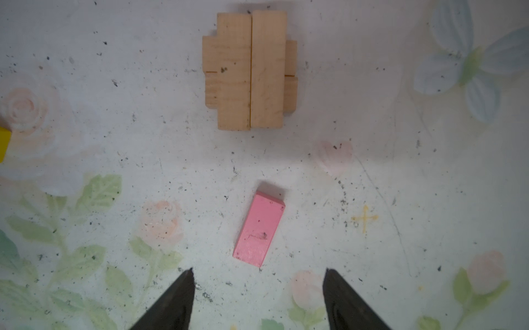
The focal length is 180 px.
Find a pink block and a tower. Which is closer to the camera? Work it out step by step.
Pink block: at (259, 230), depth ≈ 16.7 cm
Tower: at (250, 70), depth ≈ 13.4 cm
Comparison: 13.4 < 16.7
Closer to the camera: tower
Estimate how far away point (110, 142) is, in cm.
16.9
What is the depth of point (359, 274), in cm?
19.0
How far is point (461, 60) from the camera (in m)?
0.162
